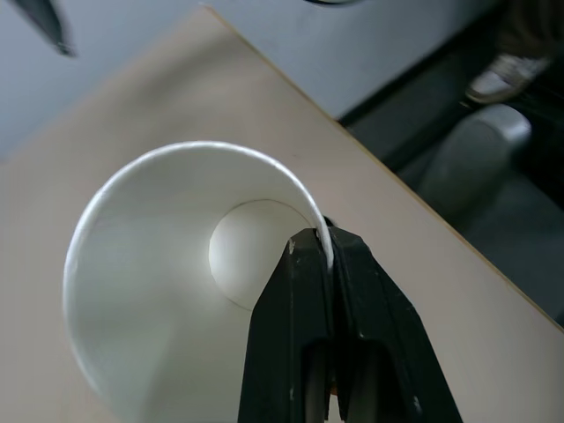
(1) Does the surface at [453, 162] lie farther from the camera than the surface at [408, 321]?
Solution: Yep.
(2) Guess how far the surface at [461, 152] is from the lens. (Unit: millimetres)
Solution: Approximately 442 millimetres.
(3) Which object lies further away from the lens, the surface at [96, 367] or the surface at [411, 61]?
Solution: The surface at [411, 61].
